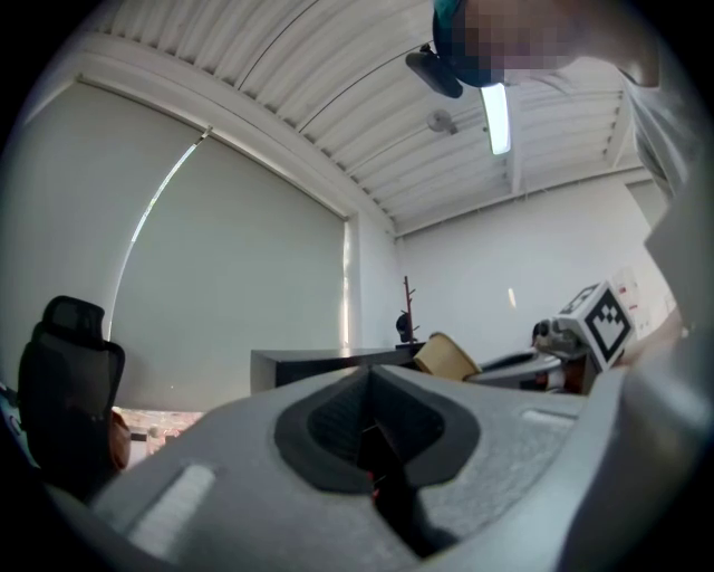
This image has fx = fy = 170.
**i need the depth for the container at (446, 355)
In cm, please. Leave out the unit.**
17

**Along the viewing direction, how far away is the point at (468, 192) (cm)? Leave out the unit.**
198

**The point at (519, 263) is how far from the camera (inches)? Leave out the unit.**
66

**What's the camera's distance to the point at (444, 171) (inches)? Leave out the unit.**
67

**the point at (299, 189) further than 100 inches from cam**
no

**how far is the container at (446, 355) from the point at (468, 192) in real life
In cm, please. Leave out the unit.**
265

